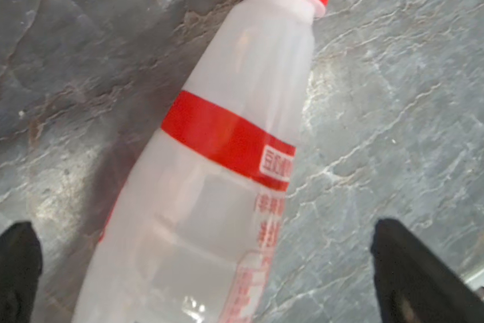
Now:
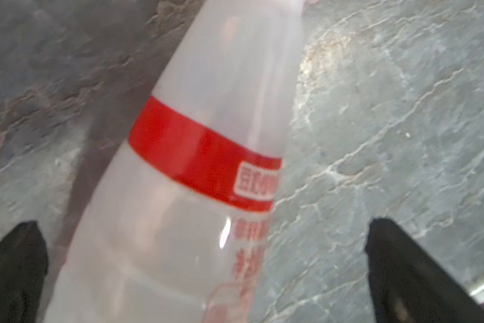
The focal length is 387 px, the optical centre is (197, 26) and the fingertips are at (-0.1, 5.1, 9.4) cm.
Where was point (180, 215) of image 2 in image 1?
[214, 188]
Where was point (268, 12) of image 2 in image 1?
[286, 21]
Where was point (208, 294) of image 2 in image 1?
[238, 257]
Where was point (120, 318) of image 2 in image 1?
[161, 280]
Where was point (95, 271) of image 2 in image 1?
[136, 241]
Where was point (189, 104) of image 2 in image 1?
[218, 95]
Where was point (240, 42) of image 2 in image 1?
[263, 45]
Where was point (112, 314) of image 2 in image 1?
[153, 278]
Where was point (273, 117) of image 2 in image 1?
[290, 110]
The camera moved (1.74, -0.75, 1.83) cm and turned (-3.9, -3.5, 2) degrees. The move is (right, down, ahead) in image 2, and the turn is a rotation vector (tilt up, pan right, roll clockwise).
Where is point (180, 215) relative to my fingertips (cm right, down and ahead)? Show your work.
Same point in image 1: (214, 188)
Lens distortion: small
Corrected for the turn = (214, 188) rotated by (3.9, 3.5, -2) degrees = (242, 157)
Parallax in x = 242 − 180 = 62 px
Pixels from centre = 242 − 197 = 45 px
Depth = (focal length × move right − pixels from centre × move ahead) ÷ parallax = (387 × 1.74 − 45 × 1.83) ÷ 62 = (673.38 − 82.35) ÷ 62 = 591.03 ÷ 62 = 9.5 cm
Right of the camera ≈ -0.4 cm
Down from the camera ≈ 4.4 cm
Offset = (right, down, depth) − fingertips = (-0.4, 4.4, 9.5) − (-0.1, 5.1, 9.4) = (-0.3, -0.7, 0.1) cm
Would closing now pinch that exact spot? yes
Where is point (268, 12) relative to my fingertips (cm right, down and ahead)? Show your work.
Same point in image 1: (286, 21)
Lens distortion: small
Corrected for the turn = (286, 21) rotated by (3.9, 3.5, -2) degrees = (311, -9)
Parallax in x = 311 − 268 = 43 px
Pixels from centre = 311 − 197 = 114 px
Depth = (focal length × move right − pixels from centre × move ahead) ÷ parallax = (387 × 1.74 − 114 × 1.83) ÷ 43 = (673.38 − 208.62) ÷ 43 = 464.76 ÷ 43 = 10.8 cm
Right of the camera = (x − centre x) × depth ÷ focal length = (268 − 197) × 10.8 ÷ 387 = 2.0 cm
Down from the camera = (y − centre y) × depth ÷ focal length = (12 − 26) × 10.8 ÷ 387 = -0.4 cm
Offset = (right, down, depth) − fingertips = (2.0, -0.4, 10.8) − (-0.1, 5.1, 9.4) = (2.1, -5.5, 1.4) cm
Would closing now pinch that exact spot? no
